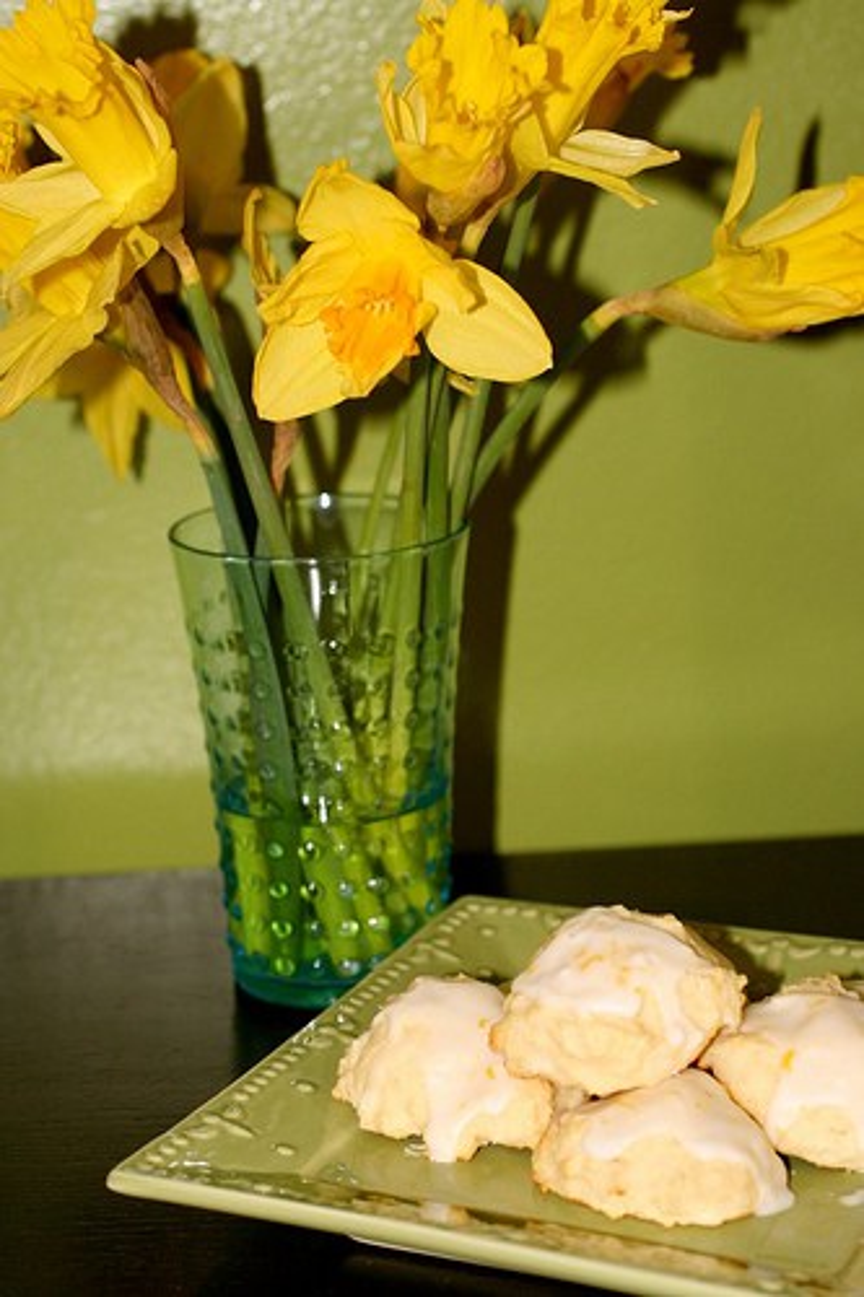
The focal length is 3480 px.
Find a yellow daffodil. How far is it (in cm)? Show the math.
Location: (380, 304)
Edge pixels: (263, 299), (535, 317)
Span in pixels = sqrt((535 - 263)^2 + (317 - 299)^2) = 273 px
Real span: about 7.4 cm
Depth = focal length * real span / span in pixels = 3480 * 7.4 / 273 = 94.3 cm
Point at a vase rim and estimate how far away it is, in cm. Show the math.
Location: (297, 559)
Edge pixels: (169, 535), (468, 527)
Span in pixels = sqrt((468 - 169)^2 + (535 - 527)^2) = 299 px
Real span: about 9.4 cm
Depth = focal length * real span / span in pixels = 3480 * 9.4 / 299 = 109.4 cm
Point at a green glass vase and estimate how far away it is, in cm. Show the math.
Location: (328, 735)
Edge pixels: (323, 1005), (328, 496)
Span in pixels = sqrt((328 - 323)^2 + (1005 - 496)^2) = 509 px
Real span: about 15.3 cm
Depth = focal length * real span / span in pixels = 3480 * 15.3 / 509 = 104.6 cm
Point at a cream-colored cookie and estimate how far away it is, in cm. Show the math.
Location: (662, 1155)
Edge pixels: (538, 1145), (784, 1166)
Span in pixels = sqrt((784 - 538)^2 + (1166 - 1145)^2) = 247 px
Real span: about 6.3 cm
Depth = focal length * real span / span in pixels = 3480 * 6.3 / 247 = 88.8 cm
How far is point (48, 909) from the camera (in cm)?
117.0
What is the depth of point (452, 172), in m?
0.94
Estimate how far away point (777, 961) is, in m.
1.03
